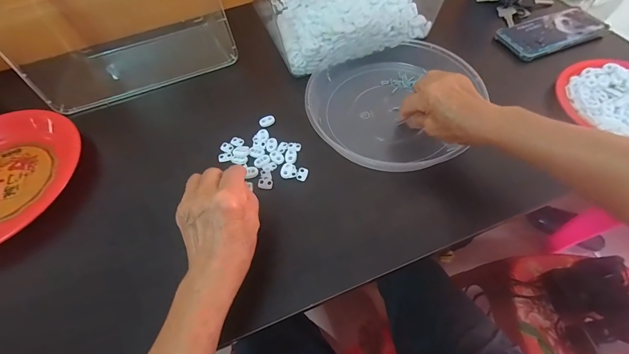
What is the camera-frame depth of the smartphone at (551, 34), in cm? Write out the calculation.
Opposite edges: (507, 47), (598, 19)
Physical size across the line of sight ≈ 15.5 cm
Size in the image = √((598 − 507)² + (47 − 19)²) = 95 px
Focal length ≈ 300 px
Depth = focal length × physical size ÷ size in the image = 300 × 15.5 ÷ 95 = 48.9 cm
